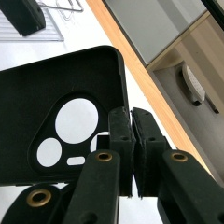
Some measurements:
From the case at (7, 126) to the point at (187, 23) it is 1429mm.
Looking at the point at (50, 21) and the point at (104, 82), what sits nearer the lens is the point at (104, 82).
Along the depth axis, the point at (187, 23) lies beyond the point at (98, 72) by 1196mm.
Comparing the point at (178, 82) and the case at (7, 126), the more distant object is the point at (178, 82).
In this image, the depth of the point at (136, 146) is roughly 80mm.
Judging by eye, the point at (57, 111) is 117mm from the camera.
